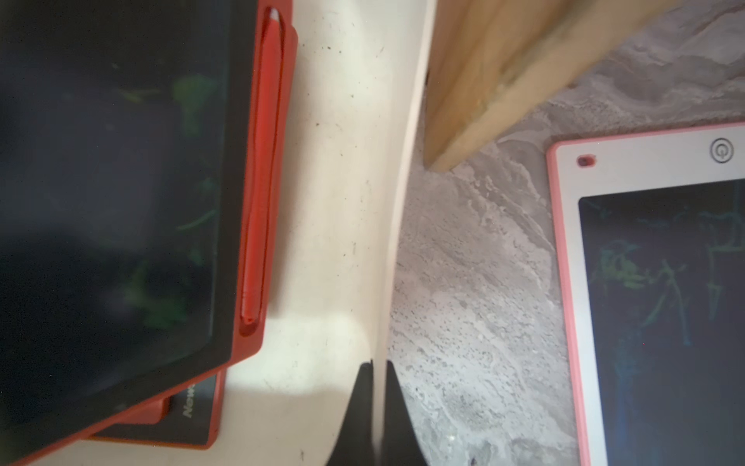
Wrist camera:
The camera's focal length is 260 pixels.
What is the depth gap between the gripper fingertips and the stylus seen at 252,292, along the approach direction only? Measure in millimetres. 20 millimetres.
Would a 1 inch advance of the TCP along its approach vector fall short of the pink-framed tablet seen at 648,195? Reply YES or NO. YES.
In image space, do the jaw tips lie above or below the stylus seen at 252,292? Below.
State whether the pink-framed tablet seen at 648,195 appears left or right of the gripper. Right.
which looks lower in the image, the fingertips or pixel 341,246 The fingertips.
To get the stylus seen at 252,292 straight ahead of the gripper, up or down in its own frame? Up.
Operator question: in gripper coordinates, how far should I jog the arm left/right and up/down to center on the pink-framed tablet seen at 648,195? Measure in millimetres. 149 millimetres to the right and 40 millimetres up.
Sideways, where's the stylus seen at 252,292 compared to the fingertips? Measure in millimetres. 49 millimetres to the left.
